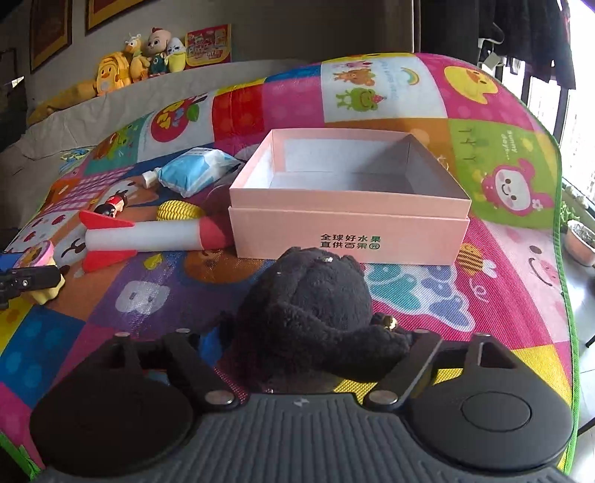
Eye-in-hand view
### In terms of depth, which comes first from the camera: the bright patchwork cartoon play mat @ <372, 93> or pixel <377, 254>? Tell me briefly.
I'd say pixel <377, 254>.

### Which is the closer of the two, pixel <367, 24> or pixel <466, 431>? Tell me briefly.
Pixel <466, 431> is closer to the camera.

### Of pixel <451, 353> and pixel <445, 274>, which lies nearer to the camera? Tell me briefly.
Going with pixel <451, 353>.

